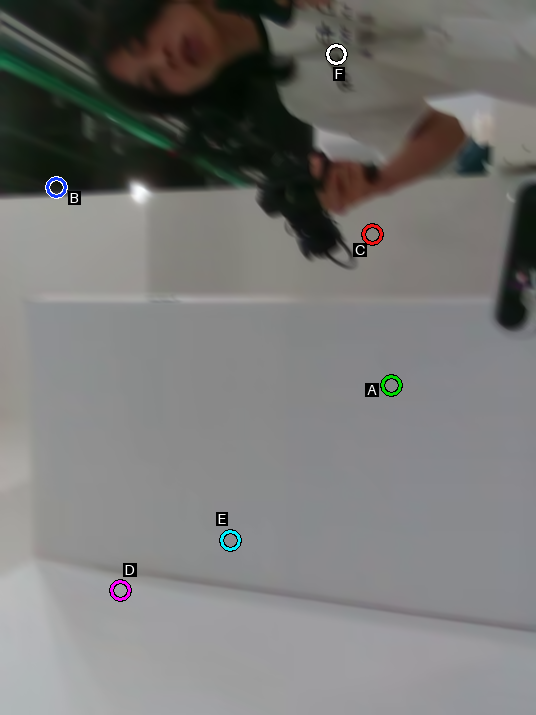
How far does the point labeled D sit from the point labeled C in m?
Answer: 1.22 m
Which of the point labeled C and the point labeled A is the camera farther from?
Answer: the point labeled C
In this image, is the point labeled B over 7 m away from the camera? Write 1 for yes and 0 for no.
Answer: 0
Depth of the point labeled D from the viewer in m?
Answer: 0.93 m
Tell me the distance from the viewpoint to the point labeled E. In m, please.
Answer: 0.92 m
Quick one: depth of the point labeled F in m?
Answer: 0.99 m
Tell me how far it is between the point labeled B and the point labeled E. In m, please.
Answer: 4.17 m
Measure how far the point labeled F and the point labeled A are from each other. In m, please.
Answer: 0.50 m
